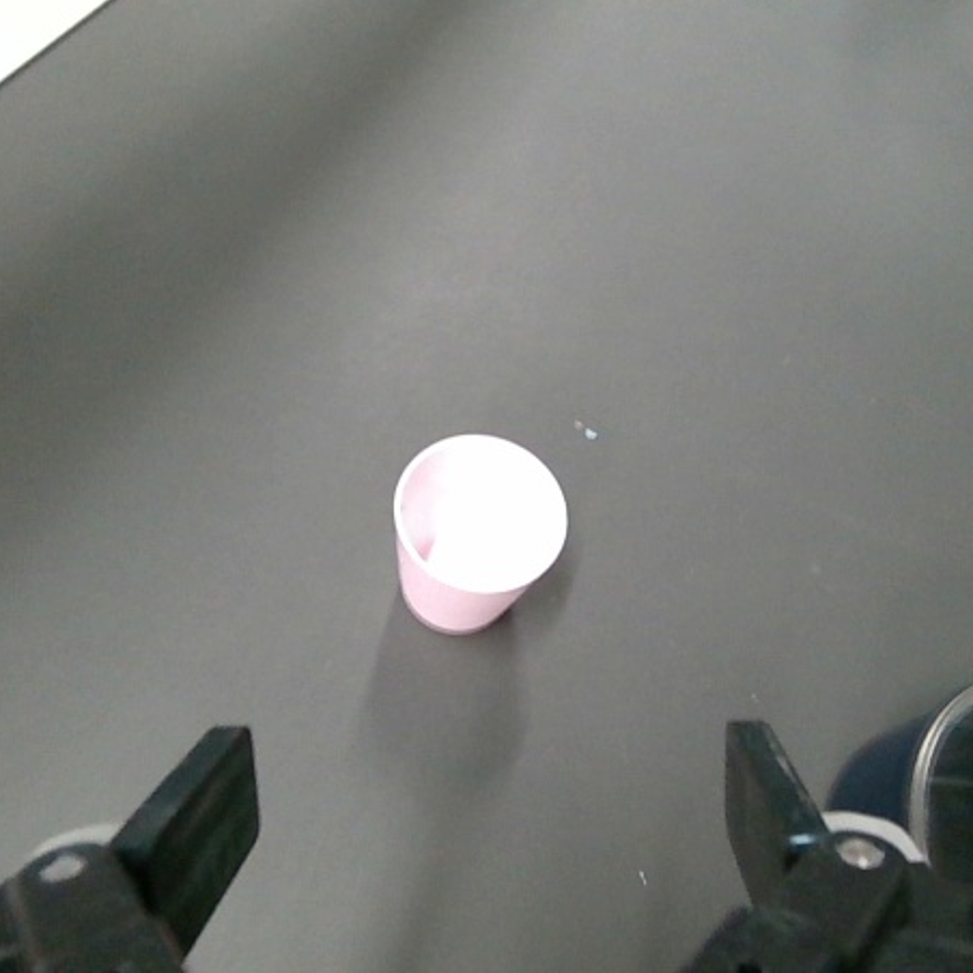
The sideways correction needed to align the end effector with the pink cup is 2.3 centimeters left.
The forward distance from the fingertips along the tool axis to the pink cup is 24.9 centimeters.
The gripper's vertical error to the pink cup, expressed in its own frame, is 1.8 centimeters up.
